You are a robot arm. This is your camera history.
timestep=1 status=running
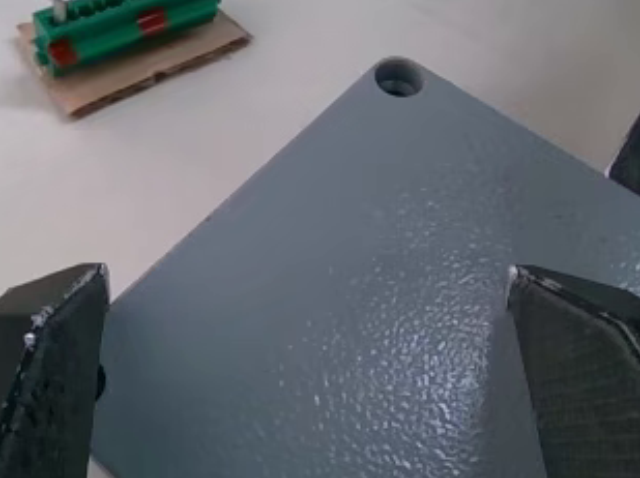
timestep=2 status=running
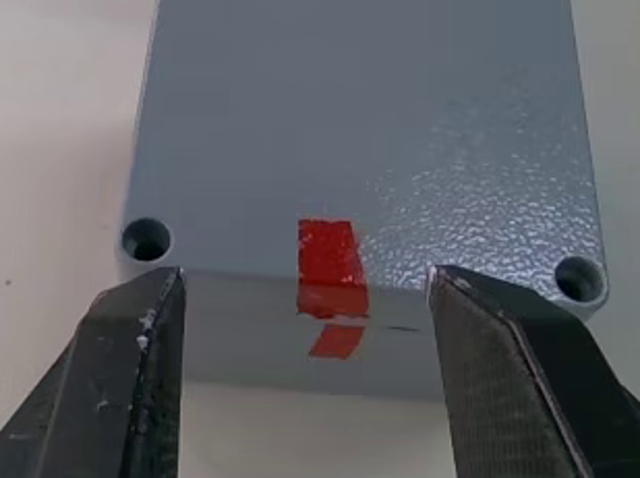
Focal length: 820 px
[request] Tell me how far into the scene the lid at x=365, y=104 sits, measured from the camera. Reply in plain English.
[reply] Roughly 13.9 cm from the viewpoint.
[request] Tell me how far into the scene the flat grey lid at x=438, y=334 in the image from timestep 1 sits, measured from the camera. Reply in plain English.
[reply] The camera is 10.4 cm from the flat grey lid at x=438, y=334 in the image from timestep 1.
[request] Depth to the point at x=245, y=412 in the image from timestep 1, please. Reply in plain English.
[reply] Maybe 9.4 cm.
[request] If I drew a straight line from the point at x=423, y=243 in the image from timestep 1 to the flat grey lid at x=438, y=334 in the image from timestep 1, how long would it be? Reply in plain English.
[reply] 1.3 cm or so.
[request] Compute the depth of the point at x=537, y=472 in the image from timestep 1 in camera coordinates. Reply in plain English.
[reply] 9.6 cm from the camera.
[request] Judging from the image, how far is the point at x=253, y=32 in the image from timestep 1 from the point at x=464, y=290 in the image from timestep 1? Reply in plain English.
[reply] Best guess: 12.5 cm.
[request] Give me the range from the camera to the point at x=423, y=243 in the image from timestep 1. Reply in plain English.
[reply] Close to 11.0 cm.
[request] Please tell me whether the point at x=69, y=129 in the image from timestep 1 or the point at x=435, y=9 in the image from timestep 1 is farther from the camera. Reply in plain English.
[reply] The point at x=435, y=9 in the image from timestep 1, by depth.
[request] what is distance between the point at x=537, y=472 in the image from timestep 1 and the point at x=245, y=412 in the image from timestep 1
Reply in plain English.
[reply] About 3.4 cm apart.
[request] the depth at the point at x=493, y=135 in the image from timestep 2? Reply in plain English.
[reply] It's 14.0 cm away.
